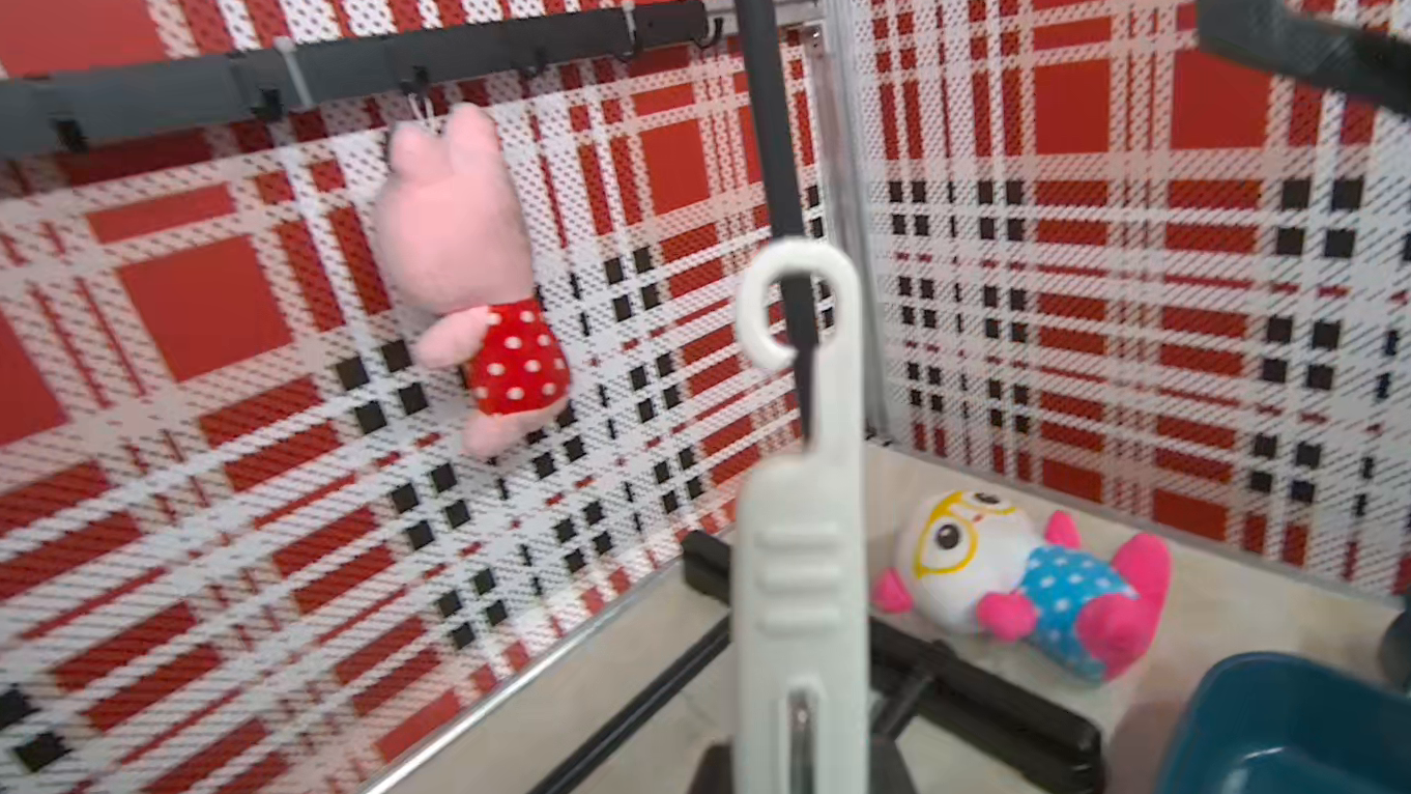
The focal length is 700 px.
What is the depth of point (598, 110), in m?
0.580
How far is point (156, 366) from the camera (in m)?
0.416
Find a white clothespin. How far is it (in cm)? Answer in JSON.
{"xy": [802, 563], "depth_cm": 6.3}
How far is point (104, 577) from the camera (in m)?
0.420
